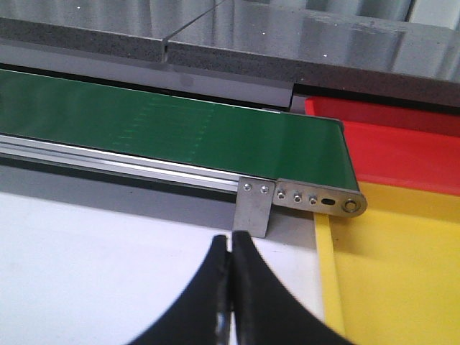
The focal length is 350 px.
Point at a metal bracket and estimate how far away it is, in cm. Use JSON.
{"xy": [256, 192], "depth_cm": 32.4}
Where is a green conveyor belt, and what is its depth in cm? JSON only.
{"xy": [221, 136], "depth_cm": 37.7}
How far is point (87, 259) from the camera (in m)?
0.312
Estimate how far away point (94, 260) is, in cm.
31.1
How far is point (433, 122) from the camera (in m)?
0.587
